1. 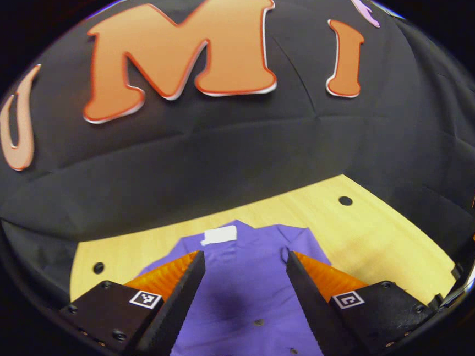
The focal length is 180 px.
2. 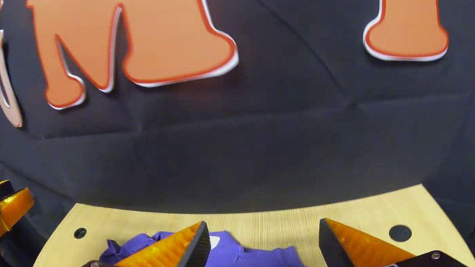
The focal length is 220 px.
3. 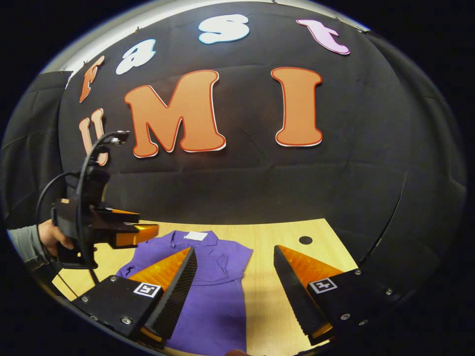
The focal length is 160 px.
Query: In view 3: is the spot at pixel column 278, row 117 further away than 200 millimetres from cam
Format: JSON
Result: {"result": true}
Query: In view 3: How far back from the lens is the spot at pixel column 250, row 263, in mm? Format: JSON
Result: {"result_mm": 433}
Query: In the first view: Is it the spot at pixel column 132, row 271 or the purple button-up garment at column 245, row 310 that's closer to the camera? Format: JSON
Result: {"result": "purple button-up garment at column 245, row 310"}
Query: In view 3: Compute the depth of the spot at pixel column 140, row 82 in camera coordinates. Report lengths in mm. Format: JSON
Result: {"result_mm": 371}
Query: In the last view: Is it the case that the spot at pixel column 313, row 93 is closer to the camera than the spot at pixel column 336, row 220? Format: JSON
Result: {"result": true}
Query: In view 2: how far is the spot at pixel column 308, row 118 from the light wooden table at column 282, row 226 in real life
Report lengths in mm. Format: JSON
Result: {"result_mm": 295}
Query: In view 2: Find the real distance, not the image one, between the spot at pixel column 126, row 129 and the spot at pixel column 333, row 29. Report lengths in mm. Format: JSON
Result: {"result_mm": 328}
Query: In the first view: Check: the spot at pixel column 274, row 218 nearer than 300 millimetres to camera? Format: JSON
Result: {"result": false}
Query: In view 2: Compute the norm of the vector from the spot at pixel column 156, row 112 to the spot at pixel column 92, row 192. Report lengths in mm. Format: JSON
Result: {"result_mm": 406}
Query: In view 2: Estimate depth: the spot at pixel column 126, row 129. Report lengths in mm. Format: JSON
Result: {"result_mm": 316}
